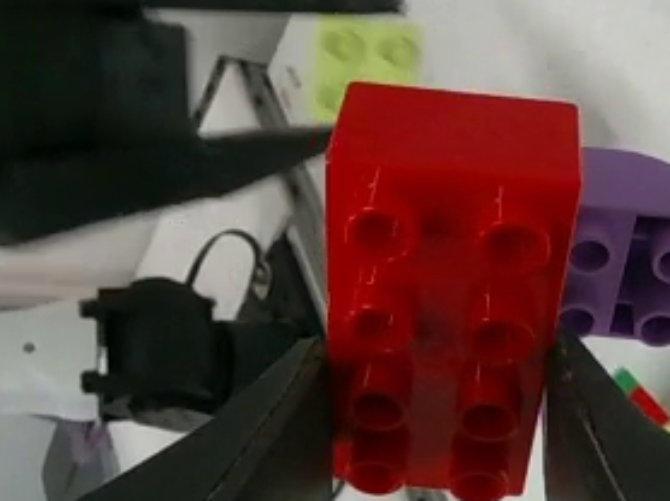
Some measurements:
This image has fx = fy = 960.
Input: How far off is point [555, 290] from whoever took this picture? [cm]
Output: 12.3
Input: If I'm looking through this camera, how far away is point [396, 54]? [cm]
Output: 29.4
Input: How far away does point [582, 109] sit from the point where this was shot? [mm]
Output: 454
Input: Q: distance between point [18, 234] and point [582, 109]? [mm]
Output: 288
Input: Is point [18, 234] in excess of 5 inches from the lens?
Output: yes
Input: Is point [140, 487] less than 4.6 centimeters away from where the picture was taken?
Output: no
